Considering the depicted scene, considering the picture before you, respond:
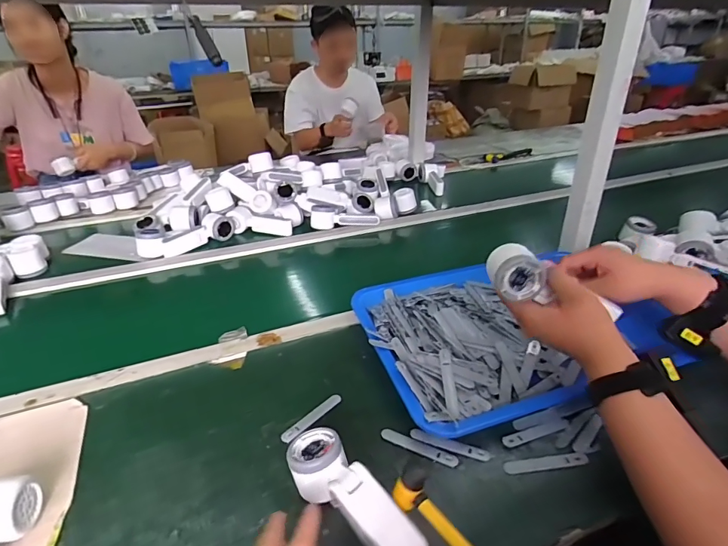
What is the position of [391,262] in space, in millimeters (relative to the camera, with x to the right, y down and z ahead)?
(124, -49, 1915)

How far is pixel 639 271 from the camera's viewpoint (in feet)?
1.91

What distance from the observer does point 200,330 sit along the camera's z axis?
123.6 centimetres

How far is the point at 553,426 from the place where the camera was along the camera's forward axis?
535 mm

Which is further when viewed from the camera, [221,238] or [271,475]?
[221,238]

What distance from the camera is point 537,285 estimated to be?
50.6 centimetres

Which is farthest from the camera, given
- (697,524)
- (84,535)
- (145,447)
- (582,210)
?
(582,210)

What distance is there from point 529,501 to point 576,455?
86mm

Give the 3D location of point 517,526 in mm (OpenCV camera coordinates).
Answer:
(156, 258, 438)

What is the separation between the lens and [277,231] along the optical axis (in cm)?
106.2

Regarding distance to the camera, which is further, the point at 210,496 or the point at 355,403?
the point at 355,403

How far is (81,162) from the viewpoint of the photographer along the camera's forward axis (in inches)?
58.94

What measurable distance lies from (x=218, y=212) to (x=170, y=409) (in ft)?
1.96

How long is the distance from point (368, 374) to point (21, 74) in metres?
1.59

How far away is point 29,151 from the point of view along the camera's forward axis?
146.8 cm

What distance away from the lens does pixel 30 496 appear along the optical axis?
0.44 metres

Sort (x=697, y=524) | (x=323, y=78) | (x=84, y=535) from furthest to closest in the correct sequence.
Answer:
1. (x=323, y=78)
2. (x=84, y=535)
3. (x=697, y=524)

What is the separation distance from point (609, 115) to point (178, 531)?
34.11 inches

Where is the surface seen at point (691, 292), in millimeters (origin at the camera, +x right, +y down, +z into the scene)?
(431, 25, 567)

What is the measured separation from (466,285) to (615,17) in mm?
493

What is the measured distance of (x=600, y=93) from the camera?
74.1cm

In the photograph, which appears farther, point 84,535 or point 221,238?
point 221,238

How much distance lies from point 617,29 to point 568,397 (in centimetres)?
58.1
